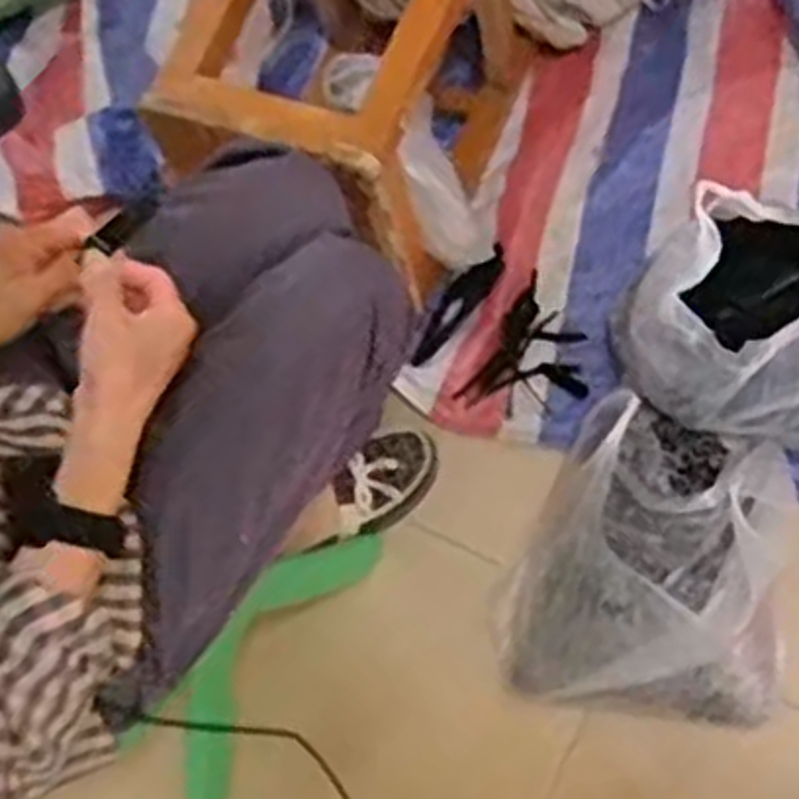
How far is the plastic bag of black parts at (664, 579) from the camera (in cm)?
117.8
